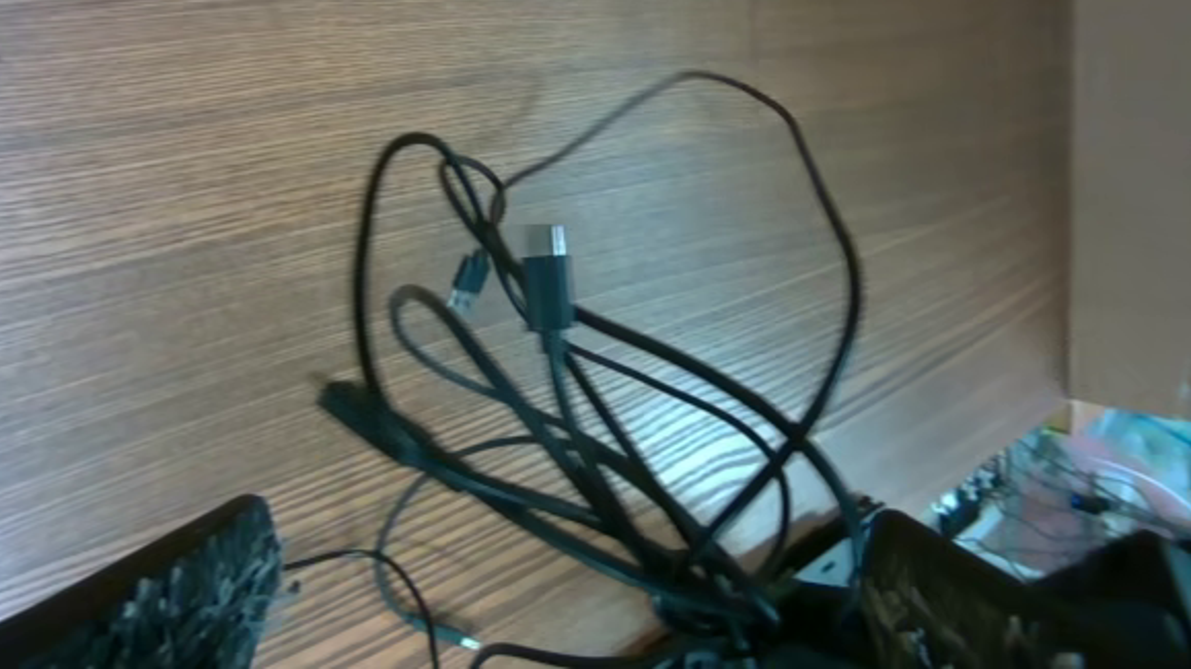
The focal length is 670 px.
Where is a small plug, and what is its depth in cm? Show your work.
Location: (476, 266)
Edges: (456, 313), (481, 250)
Size in the image = √((481 − 456)² + (313 − 250)²) = 68 px
Physical size ≈ 3.8 cm
Depth = focal length × physical size ÷ size in the image = 670 × 3.8 ÷ 68 = 37.4 cm
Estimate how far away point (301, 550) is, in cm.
34.6
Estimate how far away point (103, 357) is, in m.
0.290
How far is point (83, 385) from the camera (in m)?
0.288
